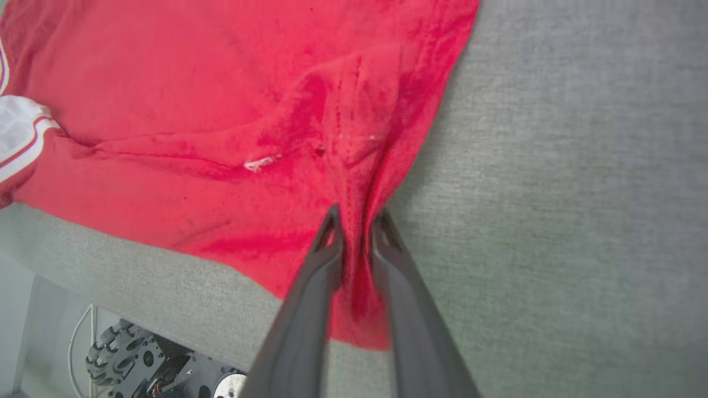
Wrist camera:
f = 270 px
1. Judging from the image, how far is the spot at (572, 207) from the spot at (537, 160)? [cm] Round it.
2 cm
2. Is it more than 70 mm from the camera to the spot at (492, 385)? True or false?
true
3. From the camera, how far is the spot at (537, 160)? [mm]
98 mm
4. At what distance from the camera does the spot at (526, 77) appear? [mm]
101 mm
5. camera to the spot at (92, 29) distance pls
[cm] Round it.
19 cm
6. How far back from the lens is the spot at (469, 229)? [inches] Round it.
4 in
